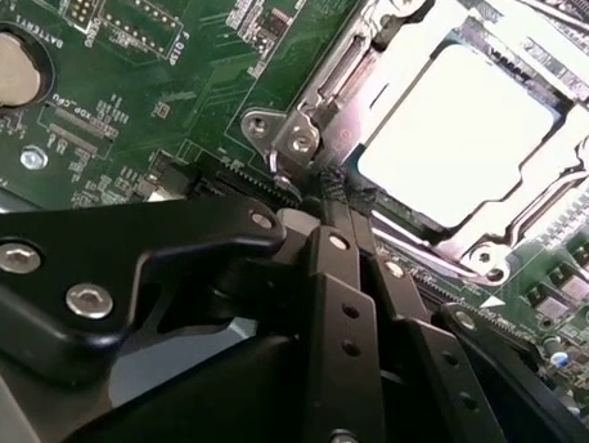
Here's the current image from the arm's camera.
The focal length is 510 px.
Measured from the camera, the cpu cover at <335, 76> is 5.3 in away.
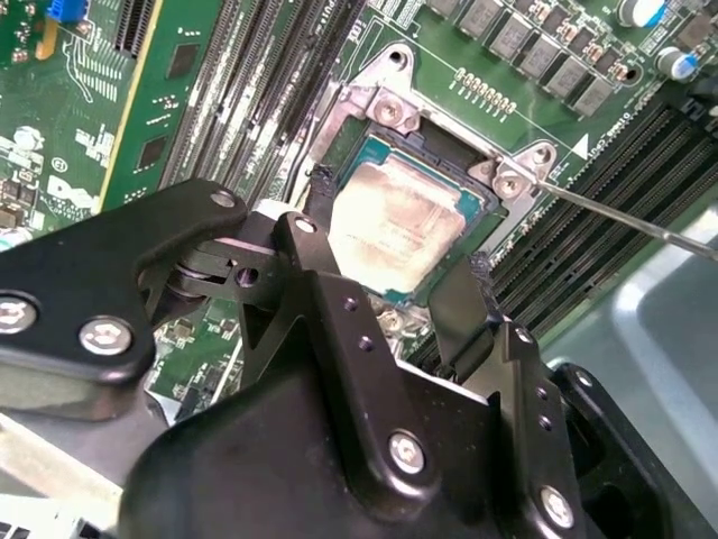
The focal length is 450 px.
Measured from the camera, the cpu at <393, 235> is 6.1 in away.
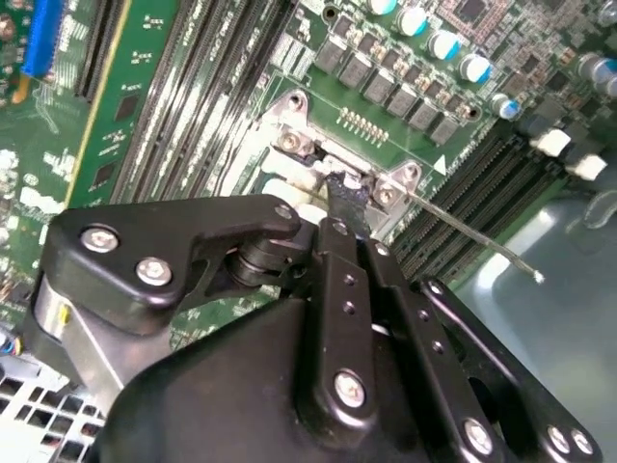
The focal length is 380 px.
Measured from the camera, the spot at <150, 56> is 4.9 in away.
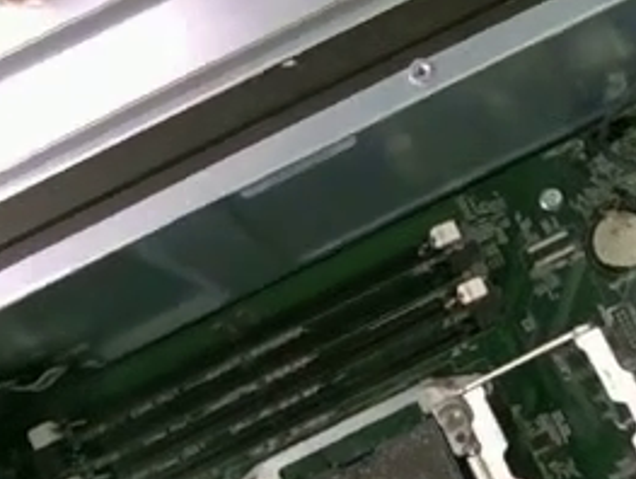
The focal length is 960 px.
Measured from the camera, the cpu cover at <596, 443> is 12.3 in away.
